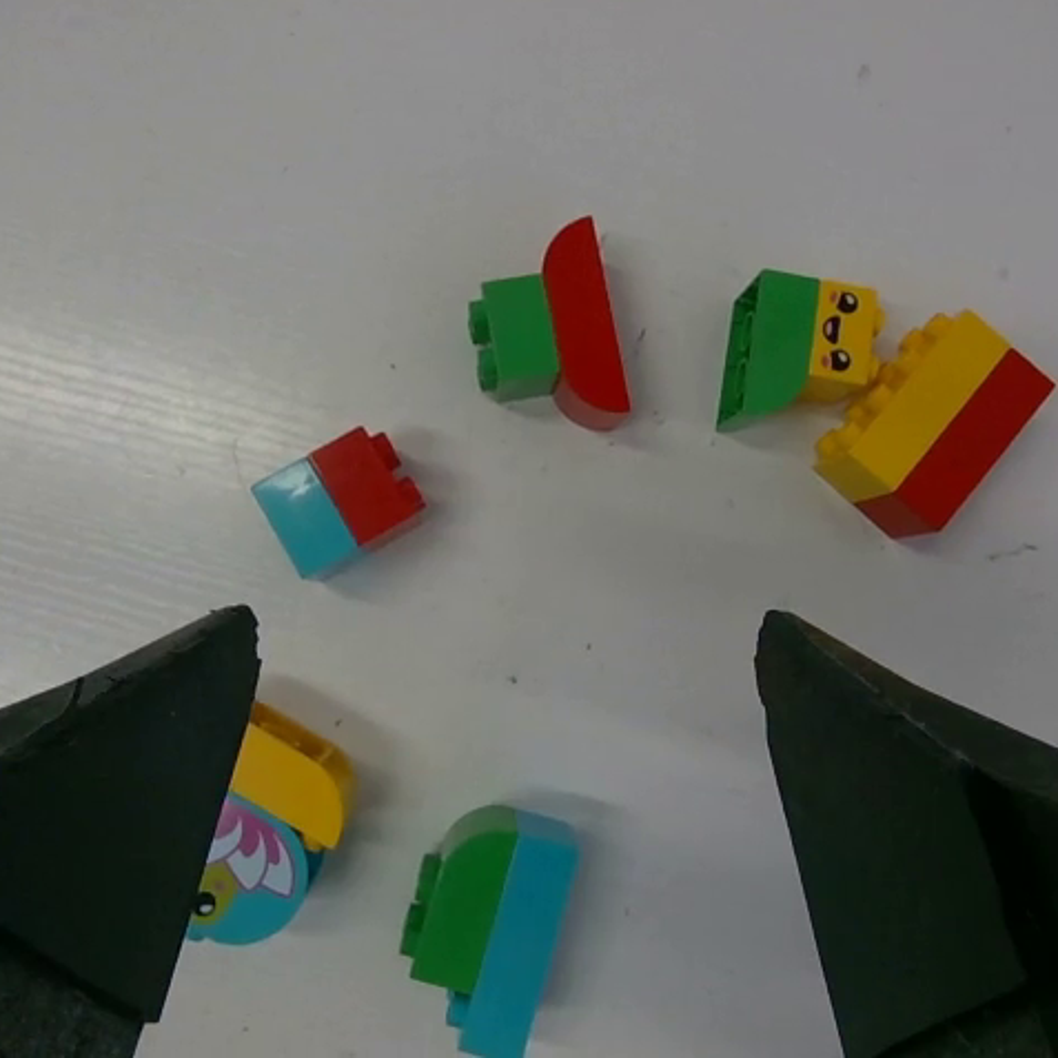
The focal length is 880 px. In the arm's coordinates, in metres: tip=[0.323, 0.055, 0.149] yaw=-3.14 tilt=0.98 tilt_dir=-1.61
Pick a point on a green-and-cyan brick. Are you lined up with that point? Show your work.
Green-and-cyan brick: at (491, 912)
Where the gripper would land if lowered vertically: (496, 621)
Gap right in the picture ~ -0.001 m
Gap up in the picture ~ -0.083 m
Picture right, in the arm's axes = (cos(yaw), sin(yaw)) = (cos(-3.14), sin(-3.14)) = (-1.000, -0.002)
Picture up, in the arm's axes = (-sin(yaw), cos(yaw)) = (0.002, -1.000)
Move = gap right * picture right + gap up * picture up = -0.001 * (-1.000, -0.002) + (-0.083) * (0.002, -1.000) = (0.001, 0.083) m
Target = tip + move = (0.323, 0.055) + (0.001, 0.083) = (0.324, 0.138) m
Distance to move = sqrt(0.001**2 + 0.083**2) = 0.083 m
Lined up (within 0.02 m)? 0.083 >= 0.02, so no
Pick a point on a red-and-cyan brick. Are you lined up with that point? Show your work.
Red-and-cyan brick: at (340, 500)
Where the gripper would land if lowered vertically: (496, 621)
Gap right in the picture ~ -0.047 m
Gap up in the picture ~ 0.036 m
Picture right, in the arm's axes = (cos(yaw), sin(yaw)) = (cos(-3.14), sin(-3.14)) = (-1.000, -0.002)
Picture up, in the arm's axes = (-sin(yaw), cos(yaw)) = (0.002, -1.000)
Move = gap right * picture right + gap up * picture up = -0.047 * (-1.000, -0.002) + 0.036 * (0.002, -1.000) = (0.047, -0.036) m
Target = tip + move = (0.323, 0.055) + (0.047, -0.036) = (0.370, 0.019) m
Distance to move = sqrt(0.047**2 + (-0.036)**2) = 0.059 m
Lined up (within 0.02 m)? 0.059 >= 0.02, so no
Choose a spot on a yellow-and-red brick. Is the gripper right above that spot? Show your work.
Yellow-and-red brick: at (934, 420)
Where the gripper would land if lowered vertically: (496, 621)
Gap right in the picture ~ 0.137 m
Gap up in the picture ~ 0.064 m
Picture right, in the arm's axes = (cos(yaw), sin(yaw)) = (cos(-3.14), sin(-3.14)) = (-1.000, -0.002)
Picture up, in the arm's axes = (-sin(yaw), cos(yaw)) = (0.002, -1.000)
Move = gap right * picture right + gap up * picture up = 0.137 * (-1.000, -0.002) + 0.064 * (0.002, -1.000) = (-0.137, -0.064) m
Target = tip + move = (0.323, 0.055) + (-0.137, -0.064) = (0.186, -0.009) m
Distance to move = sqrt((-0.137)**2 + (-0.064)**2) = 0.151 m
Lined up (within 0.02 m)? 0.151 >= 0.02, so no
